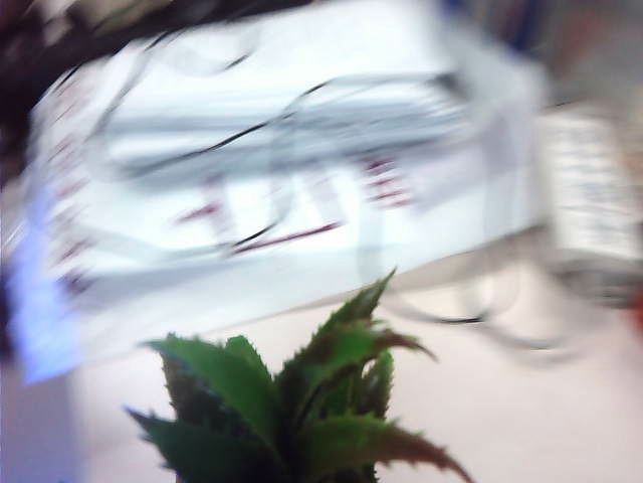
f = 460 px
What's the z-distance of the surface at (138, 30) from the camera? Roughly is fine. about 53 centimeters
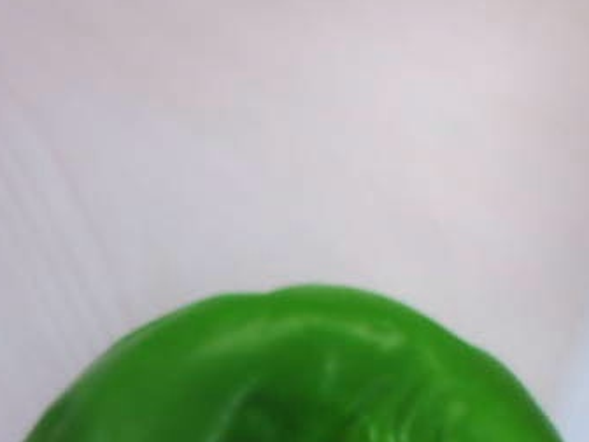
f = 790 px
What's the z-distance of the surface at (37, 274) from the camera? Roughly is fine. about 21 centimeters
